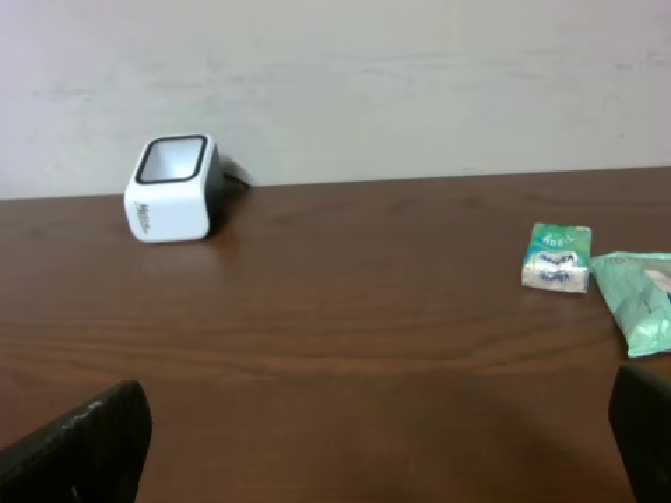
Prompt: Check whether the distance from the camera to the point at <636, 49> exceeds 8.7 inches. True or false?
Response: True.

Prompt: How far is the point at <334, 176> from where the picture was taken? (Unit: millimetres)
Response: Around 620 millimetres.

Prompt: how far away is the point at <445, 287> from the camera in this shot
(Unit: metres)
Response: Around 0.401 metres.

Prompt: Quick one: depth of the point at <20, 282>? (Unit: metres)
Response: Around 0.488 metres.

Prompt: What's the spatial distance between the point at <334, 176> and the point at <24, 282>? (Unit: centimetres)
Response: Around 37.0 centimetres.

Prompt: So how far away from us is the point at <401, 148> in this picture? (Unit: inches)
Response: Around 23.2 inches.

